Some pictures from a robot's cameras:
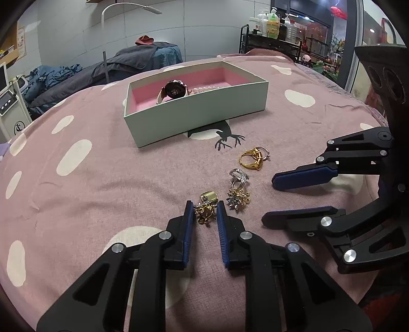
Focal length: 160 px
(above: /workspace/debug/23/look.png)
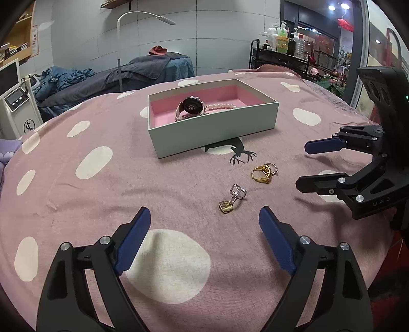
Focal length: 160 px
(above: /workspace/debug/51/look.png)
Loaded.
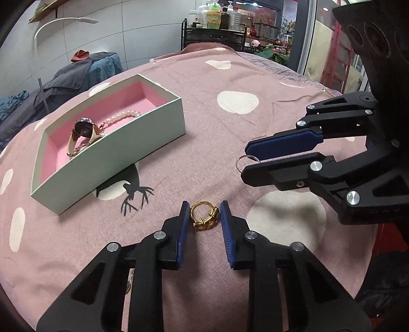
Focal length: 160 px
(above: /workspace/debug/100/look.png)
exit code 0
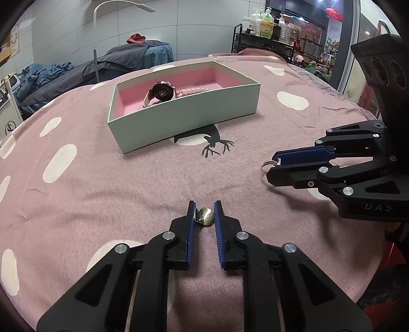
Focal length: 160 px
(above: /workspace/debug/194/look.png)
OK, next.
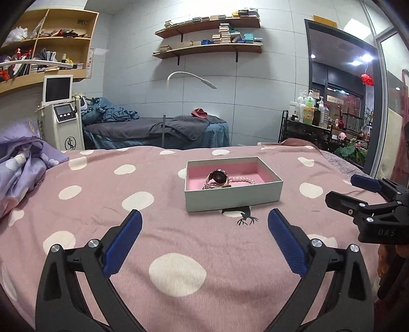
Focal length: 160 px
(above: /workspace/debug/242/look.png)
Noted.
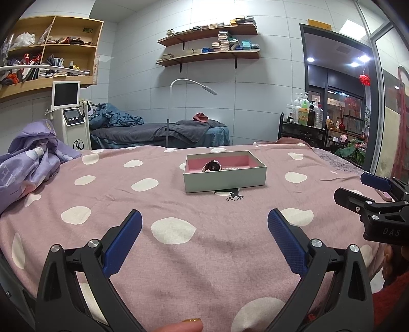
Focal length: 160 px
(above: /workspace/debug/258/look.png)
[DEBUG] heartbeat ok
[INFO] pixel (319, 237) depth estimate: 17.5 cm
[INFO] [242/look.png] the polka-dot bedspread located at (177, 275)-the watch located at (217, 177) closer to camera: the polka-dot bedspread
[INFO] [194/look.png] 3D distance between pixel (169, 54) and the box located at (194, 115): 107.7 cm
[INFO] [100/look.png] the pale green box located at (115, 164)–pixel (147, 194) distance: 5.0 cm
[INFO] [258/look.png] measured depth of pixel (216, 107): 165.4 cm
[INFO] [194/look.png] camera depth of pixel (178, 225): 9.1 cm
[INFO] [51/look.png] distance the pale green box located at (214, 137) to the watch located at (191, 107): 10.2 cm
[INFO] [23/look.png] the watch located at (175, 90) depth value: 25.1 cm
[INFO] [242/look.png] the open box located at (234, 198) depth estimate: 29.5 cm
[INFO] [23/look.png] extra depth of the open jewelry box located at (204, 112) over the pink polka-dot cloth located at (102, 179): 4.8 cm
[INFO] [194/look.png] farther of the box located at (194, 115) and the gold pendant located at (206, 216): the box
